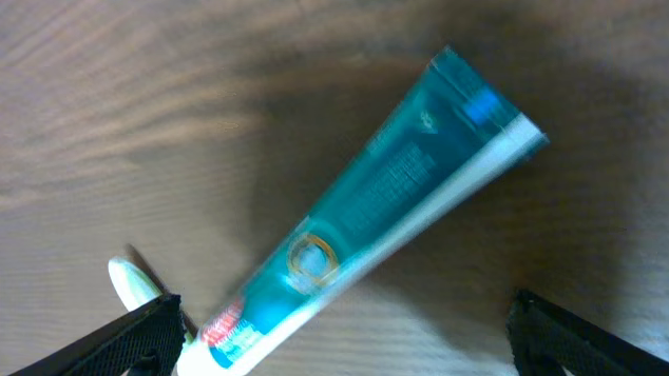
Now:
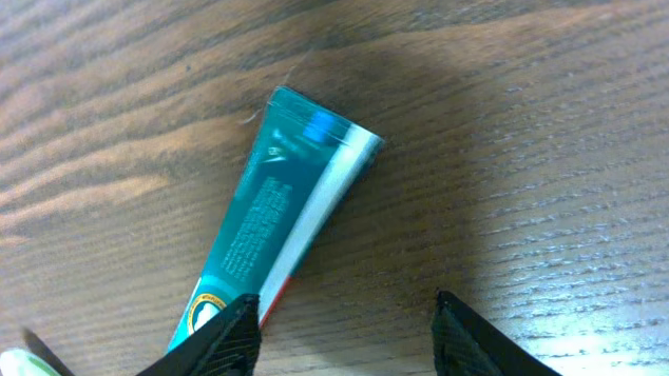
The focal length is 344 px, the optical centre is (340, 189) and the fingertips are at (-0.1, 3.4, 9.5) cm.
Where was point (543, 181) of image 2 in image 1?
out of view
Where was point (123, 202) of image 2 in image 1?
[226, 138]
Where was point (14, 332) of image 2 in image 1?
[115, 242]
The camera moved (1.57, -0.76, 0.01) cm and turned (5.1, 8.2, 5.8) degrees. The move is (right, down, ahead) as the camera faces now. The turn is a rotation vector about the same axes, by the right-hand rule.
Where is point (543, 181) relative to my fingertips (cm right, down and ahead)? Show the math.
Same point in image 1: out of view, so can't triangulate
Depth by eye ~ 8.6 cm
Right of the camera = (x - centre x) * depth / focal length = (543 - 340) * 8.6 / 344 = 5.1 cm
Down from the camera = (y - centre y) * depth / focal length = (181 - 189) * 8.6 / 344 = -0.2 cm
From the fingertips = (right, down, depth) - fingertips = (5.1, -0.2, 8.6) - (-0.1, 3.4, 9.5) = (5.2, -3.6, -0.9) cm
Would closing now pinch that exact spot? no
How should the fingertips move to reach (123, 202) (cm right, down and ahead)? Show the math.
Same point in image 1: (226, 138)
Lens distortion: small
Without the rotation = (226, 138) rotated by (-5.1, -8.2, -5.8) degrees = (166, 182)
Shift in x = 166 - 123 = 43 px
Pixels from centre = 166 - 340 = -174 px
Depth = (focal length * move right - pixels from centre * move ahead) / shift = (344 * 1.57 - (-174) * 0.01) / 43 = (540.08 - (-1.74)) / 43 = 541.82 / 43 = 12.6 cm
Right of the camera = (x - centre x) * depth / focal length = (123 - 340) * 12.6 / 344 = -7.9 cm
Down from the camera = (y - centre y) * depth / focal length = (202 - 189) * 12.6 / 344 = 0.5 cm
From the fingertips = (right, down, depth) - fingertips = (-7.9, 0.5, 12.6) - (-0.1, 3.4, 9.5) = (-7.8, -2.9, 3.1) cm
Would closing now pinch that exact spot? no
